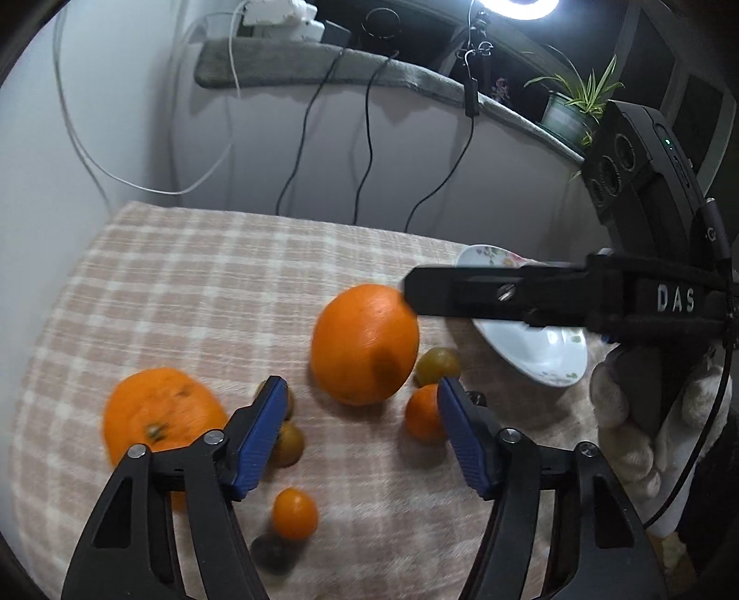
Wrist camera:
<question>how much behind the spot at (469,315) is the spot at (374,135)
(Unit: cm) Return JSON.</question>
<answer>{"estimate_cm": 29.8}</answer>
<question>Can you see whether the spot at (546,362) or the spot at (517,215) is farther from the camera? Return JSON.</question>
<answer>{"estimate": "spot at (517,215)"}</answer>
<question>Give me the range from the camera to the spot at (333,419). (Unit: cm) Return JSON.</question>
<answer>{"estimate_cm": 16.7}</answer>
<question>Which one is closer up, the spot at (156,435) or the spot at (363,293)? Return JSON.</question>
<answer>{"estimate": "spot at (156,435)"}</answer>
